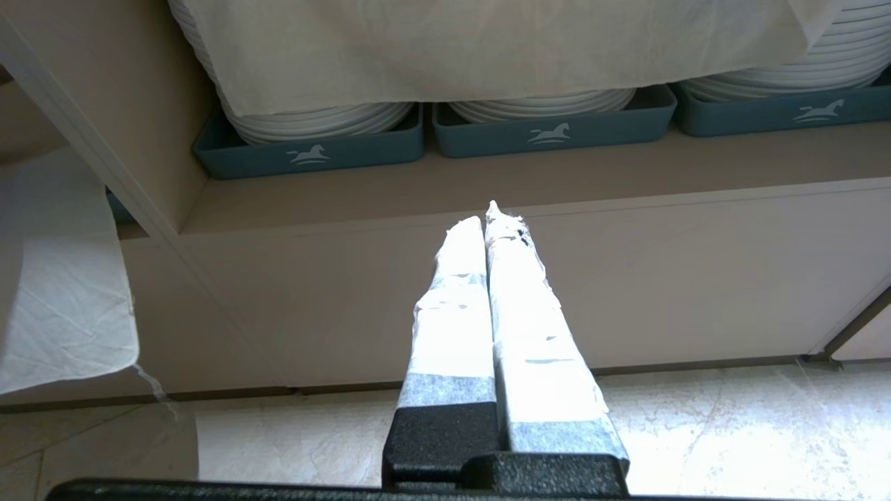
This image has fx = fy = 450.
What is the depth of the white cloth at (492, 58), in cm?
40.7
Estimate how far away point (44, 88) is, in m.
0.34
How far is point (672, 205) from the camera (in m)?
0.43
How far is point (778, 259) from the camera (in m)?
0.50
